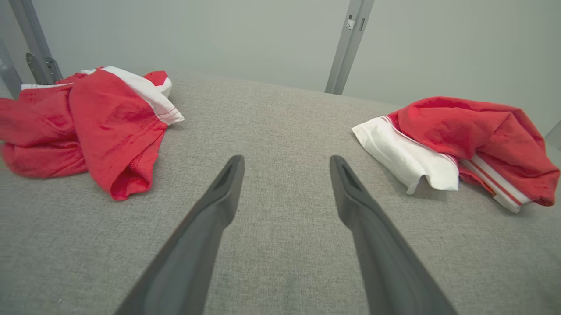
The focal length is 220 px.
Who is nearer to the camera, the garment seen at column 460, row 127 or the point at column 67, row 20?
the garment seen at column 460, row 127
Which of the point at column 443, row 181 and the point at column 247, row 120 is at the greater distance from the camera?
the point at column 247, row 120
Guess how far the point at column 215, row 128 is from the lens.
approx. 10.8 inches
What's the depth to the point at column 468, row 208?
approx. 9.2 inches
